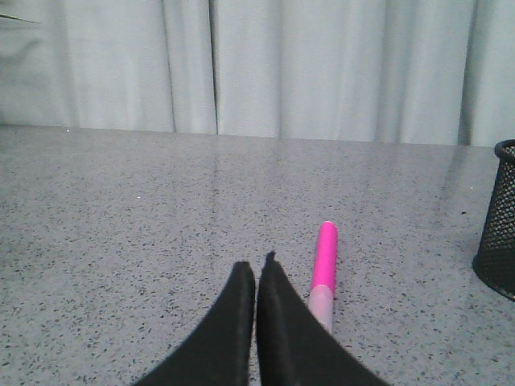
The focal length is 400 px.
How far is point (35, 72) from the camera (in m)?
0.652
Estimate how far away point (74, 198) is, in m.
0.412
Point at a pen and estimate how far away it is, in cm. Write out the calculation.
Location: (323, 285)
Endpoints: (313, 275), (334, 277)
Span in pixels = sqrt((334 - 313)^2 + (277 - 275)^2) = 21 px
Real span ≈ 1.4 cm
Depth = focal length * real span / span in pixels = 400 * 1.4 / 21 = 26.7 cm
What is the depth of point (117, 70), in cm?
65.2
